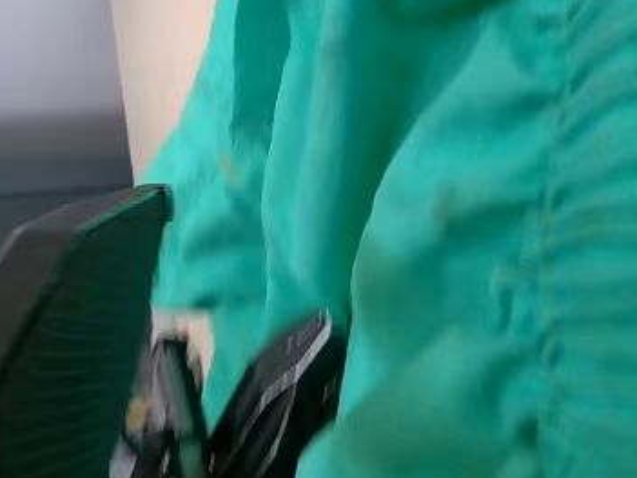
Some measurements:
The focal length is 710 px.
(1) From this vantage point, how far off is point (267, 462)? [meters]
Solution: About 0.222 m.
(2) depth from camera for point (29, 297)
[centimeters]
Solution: About 6.9 cm.
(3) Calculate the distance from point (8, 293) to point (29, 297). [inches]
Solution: About 0.1 in.
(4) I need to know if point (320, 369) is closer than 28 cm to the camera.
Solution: Yes.
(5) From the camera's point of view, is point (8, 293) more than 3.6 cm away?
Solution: Yes.
